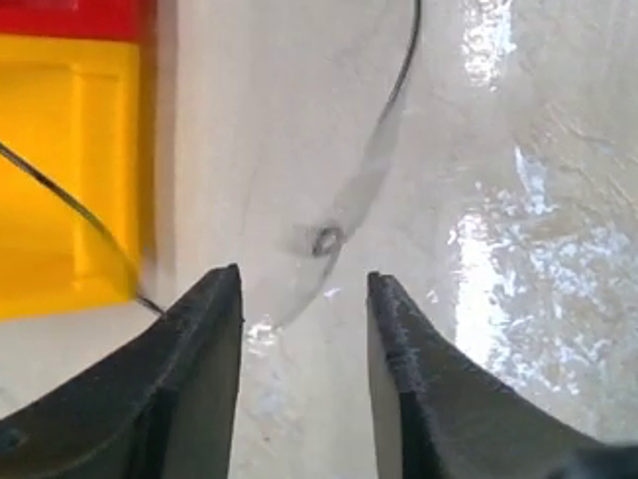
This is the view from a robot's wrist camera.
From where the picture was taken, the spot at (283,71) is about 34 centimeters away.
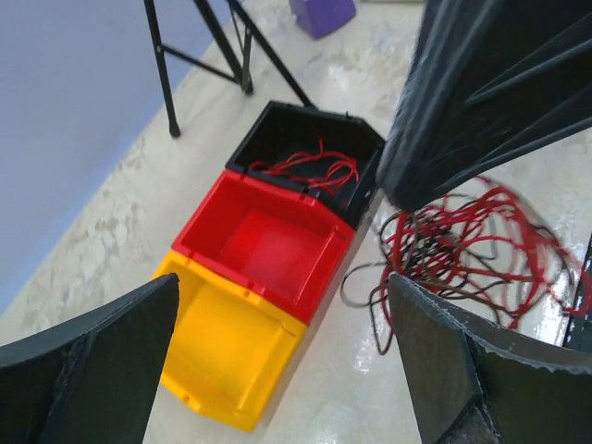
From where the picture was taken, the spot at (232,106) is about 63 centimeters away.
